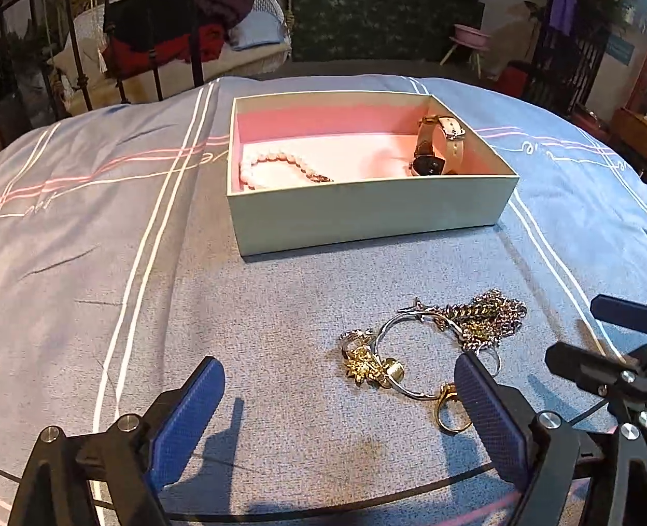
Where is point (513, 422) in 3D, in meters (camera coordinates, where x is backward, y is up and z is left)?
(-0.063, -0.041, -0.048)

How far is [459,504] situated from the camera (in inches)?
3.85

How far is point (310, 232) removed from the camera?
0.632 ft

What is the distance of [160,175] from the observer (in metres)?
0.28

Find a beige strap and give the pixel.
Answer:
(436,148)

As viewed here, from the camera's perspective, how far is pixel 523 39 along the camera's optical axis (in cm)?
186.7

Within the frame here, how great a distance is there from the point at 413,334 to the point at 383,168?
0.16 m

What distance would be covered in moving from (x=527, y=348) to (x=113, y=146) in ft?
1.52

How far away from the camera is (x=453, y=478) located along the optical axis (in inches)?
4.23

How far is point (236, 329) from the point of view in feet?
0.53

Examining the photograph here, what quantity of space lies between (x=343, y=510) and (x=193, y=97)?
465 mm

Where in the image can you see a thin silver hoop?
(413, 356)

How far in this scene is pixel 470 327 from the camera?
0.16 meters

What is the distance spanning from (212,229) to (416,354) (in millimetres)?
158

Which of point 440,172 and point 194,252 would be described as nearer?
point 194,252

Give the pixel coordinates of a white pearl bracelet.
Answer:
[270,166]

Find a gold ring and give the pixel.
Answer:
(452, 413)

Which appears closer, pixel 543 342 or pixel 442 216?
pixel 543 342

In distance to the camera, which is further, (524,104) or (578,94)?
(578,94)

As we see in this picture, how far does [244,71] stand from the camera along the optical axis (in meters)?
1.21

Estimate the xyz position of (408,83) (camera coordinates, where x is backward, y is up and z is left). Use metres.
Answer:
(-0.417, 0.273, -0.125)
